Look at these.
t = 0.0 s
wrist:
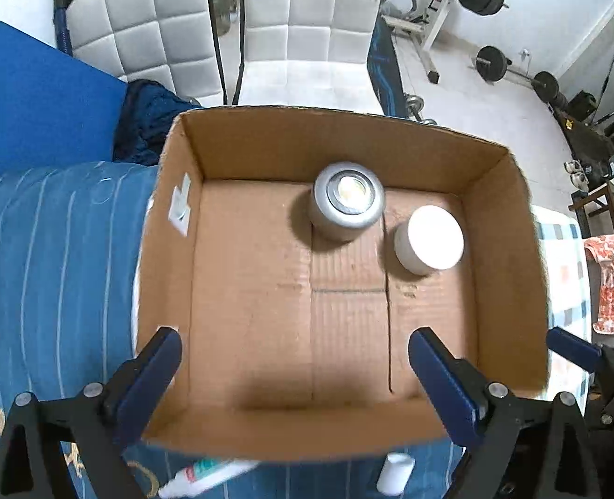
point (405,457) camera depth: 0.24 m
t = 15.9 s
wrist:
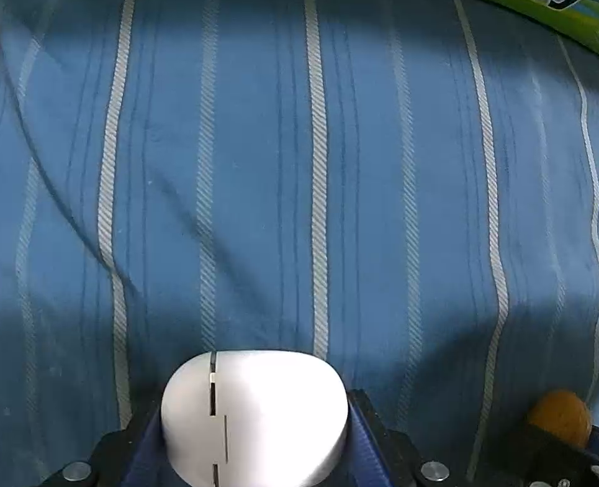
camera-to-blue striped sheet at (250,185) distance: 0.10 m
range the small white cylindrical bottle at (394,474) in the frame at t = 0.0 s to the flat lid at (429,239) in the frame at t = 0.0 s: 0.25 m
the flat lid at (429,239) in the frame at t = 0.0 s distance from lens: 0.26 m
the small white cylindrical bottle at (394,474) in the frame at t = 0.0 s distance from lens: 0.22 m
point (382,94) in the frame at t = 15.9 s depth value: 0.11 m
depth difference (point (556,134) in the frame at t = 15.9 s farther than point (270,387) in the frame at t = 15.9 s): 0.03 m
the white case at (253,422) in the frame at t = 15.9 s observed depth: 0.09 m
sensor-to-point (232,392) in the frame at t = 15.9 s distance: 0.09 m
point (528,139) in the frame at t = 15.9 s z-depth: 0.12 m
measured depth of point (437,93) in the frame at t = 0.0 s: 1.37 m
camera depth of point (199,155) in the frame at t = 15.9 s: 0.10 m
